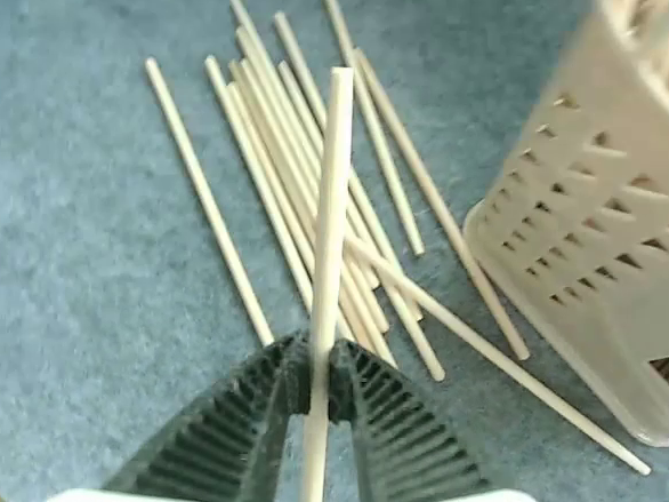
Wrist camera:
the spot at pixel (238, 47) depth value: 30.1 cm
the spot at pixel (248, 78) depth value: 28.9 cm
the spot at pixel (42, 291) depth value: 26.3 cm
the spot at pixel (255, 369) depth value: 11.3 cm
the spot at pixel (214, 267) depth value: 26.4 cm
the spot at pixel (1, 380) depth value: 25.1 cm
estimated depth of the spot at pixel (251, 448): 9.1 cm
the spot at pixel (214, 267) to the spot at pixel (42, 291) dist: 8.5 cm
